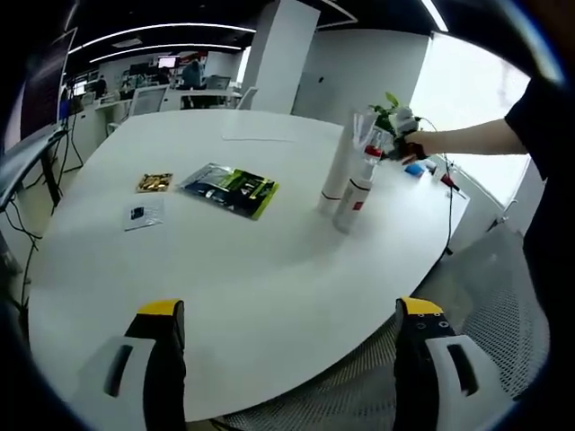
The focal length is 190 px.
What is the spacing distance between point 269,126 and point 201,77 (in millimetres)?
3963

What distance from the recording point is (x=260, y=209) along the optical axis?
29.2cm

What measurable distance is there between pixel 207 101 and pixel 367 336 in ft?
12.468

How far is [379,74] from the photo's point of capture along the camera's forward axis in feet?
6.553

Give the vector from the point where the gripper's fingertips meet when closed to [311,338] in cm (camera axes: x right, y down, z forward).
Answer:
(2.2, 6.9, 3.1)

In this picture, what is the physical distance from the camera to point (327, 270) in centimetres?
23.0

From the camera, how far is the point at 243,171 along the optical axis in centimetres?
36.5

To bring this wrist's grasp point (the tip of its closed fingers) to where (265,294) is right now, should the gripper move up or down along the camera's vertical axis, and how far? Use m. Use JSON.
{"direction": "down", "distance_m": 0.031}

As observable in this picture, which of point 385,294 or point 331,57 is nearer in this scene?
point 385,294

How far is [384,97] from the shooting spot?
2.082 m

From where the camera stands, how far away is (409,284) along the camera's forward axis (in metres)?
0.237

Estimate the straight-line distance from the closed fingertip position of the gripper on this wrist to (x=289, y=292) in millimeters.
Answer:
77

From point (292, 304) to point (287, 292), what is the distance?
0.051 ft

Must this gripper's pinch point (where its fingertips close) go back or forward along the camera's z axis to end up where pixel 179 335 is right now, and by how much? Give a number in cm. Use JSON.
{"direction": "back", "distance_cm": 5.6}

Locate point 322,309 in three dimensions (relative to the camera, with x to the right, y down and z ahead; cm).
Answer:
(3.4, 10.1, 18.5)

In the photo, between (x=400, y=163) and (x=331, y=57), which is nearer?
(x=400, y=163)

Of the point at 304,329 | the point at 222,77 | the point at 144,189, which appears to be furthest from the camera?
the point at 222,77

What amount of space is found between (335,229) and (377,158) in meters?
0.139

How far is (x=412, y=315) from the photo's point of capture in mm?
78

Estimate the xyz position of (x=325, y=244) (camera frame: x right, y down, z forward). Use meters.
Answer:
(0.049, 0.042, 0.266)

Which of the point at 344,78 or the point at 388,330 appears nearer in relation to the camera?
the point at 388,330

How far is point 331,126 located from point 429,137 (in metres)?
1.003

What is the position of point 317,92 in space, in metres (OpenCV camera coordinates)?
(0.490, -2.274, 2.980)

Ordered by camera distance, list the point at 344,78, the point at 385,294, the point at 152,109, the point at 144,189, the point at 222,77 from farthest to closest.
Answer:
the point at 222,77
the point at 344,78
the point at 152,109
the point at 144,189
the point at 385,294

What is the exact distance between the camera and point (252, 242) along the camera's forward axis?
23.6cm

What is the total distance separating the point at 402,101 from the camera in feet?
6.221

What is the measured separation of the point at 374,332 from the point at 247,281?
0.157 meters
